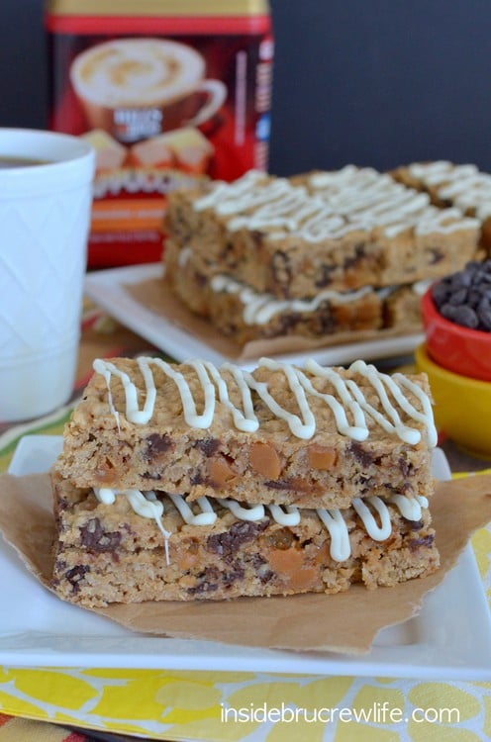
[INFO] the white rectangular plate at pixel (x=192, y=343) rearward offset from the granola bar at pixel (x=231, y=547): 16.8 cm
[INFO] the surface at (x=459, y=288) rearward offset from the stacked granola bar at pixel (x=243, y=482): 10.1 cm
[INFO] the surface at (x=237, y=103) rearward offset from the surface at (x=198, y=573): 25.2 cm
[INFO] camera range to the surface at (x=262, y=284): 59.4 cm
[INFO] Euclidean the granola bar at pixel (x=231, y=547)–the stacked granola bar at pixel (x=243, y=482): 1.9 cm
